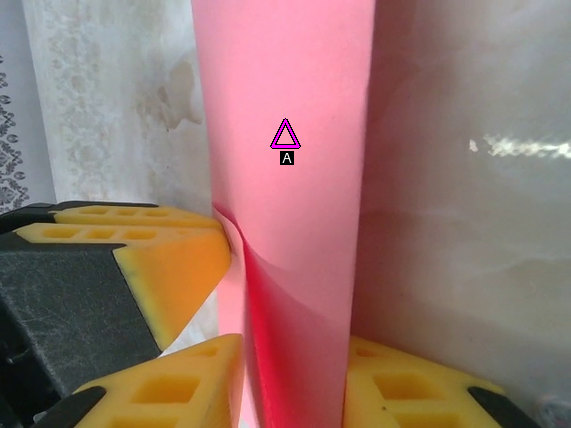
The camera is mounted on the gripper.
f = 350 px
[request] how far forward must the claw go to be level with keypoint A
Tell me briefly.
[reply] Around 0.6 inches forward.
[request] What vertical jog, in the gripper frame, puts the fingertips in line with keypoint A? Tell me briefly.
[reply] Just 2.1 inches up.
